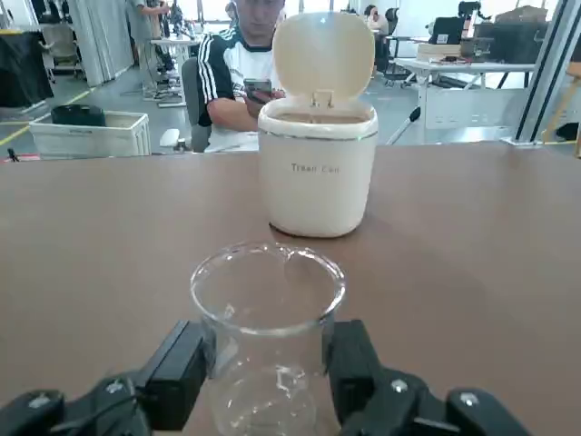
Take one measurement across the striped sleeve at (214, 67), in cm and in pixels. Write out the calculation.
Real size: about 9.2 cm
Edges: (198, 70), (226, 66)
Apparent size = sqrt((226 - 198)^2 + (70 - 66)^2) = 28 px
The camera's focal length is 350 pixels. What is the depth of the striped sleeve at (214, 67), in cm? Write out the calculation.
Distance = focal length * real size / apparent size = 350 * 9.2 / 28 = 115.0 cm
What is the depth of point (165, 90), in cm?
501.5
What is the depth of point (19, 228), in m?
0.427
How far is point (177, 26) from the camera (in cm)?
473.2
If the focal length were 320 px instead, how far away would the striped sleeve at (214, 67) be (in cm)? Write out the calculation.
Distance = focal length * real size / apparent size = 320 * 9.2 / 28 = 105.1 cm
